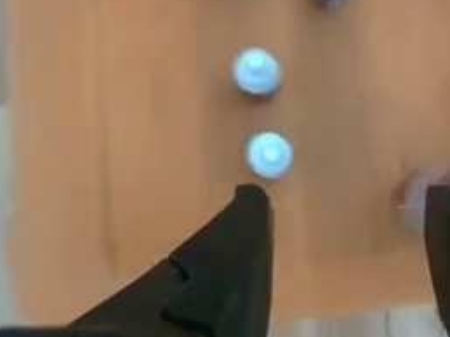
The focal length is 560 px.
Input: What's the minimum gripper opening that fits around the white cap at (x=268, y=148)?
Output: 1.8 centimetres
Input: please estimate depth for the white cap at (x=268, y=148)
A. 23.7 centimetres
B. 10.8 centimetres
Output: A.
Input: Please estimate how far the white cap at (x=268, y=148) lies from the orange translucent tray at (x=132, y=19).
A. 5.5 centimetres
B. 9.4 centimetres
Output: B.
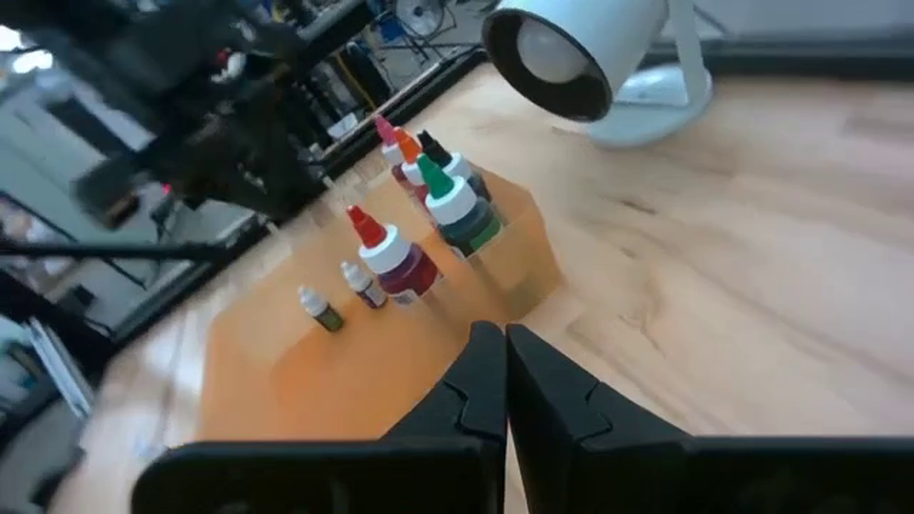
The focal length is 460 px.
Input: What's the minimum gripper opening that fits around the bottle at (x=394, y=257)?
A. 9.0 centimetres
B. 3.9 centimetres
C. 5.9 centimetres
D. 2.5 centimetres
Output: D.
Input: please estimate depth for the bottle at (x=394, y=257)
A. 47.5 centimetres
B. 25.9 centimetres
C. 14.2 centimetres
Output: B.
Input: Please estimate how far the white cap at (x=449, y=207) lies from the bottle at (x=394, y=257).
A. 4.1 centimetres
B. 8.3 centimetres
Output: A.
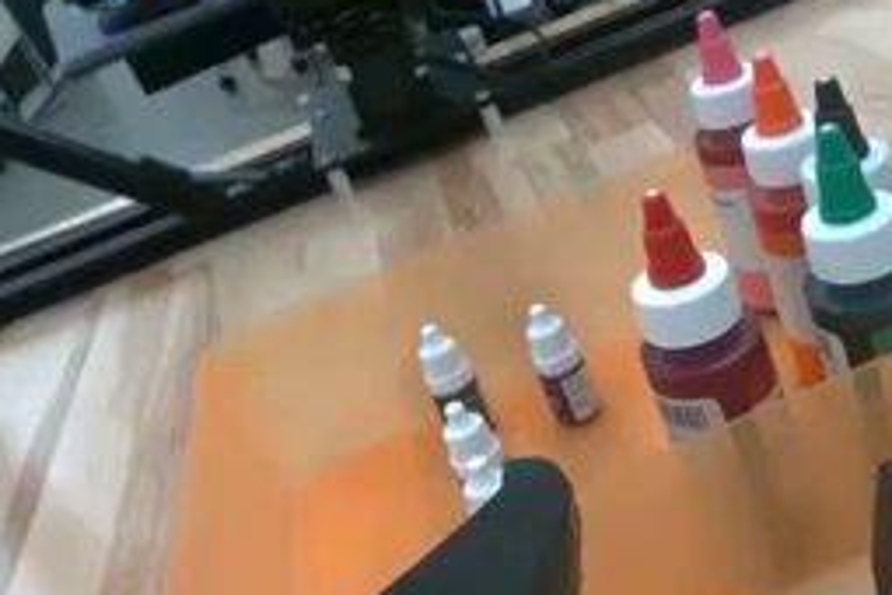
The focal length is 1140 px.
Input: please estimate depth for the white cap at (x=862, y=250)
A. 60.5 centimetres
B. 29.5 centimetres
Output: B.
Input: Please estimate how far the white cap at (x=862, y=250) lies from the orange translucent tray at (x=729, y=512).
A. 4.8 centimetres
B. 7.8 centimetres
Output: B.
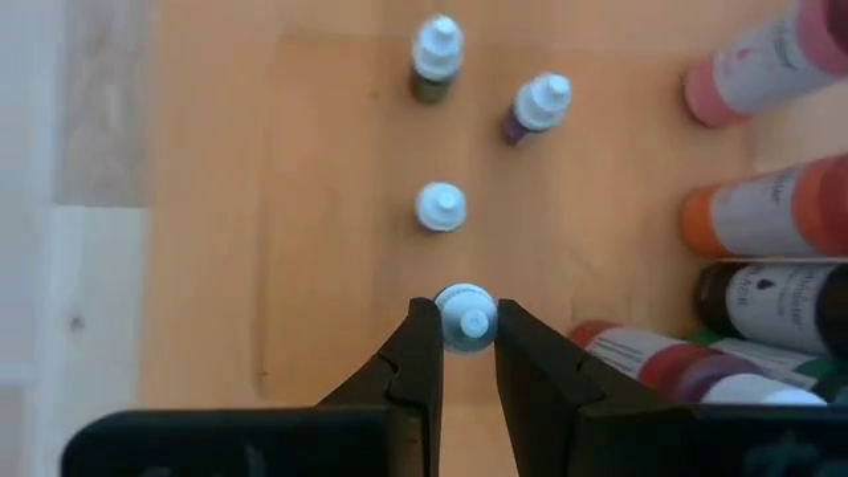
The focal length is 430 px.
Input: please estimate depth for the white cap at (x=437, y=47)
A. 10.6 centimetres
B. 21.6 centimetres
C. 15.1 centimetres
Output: C.
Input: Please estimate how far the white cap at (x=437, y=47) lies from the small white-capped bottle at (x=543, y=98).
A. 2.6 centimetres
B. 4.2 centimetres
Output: B.
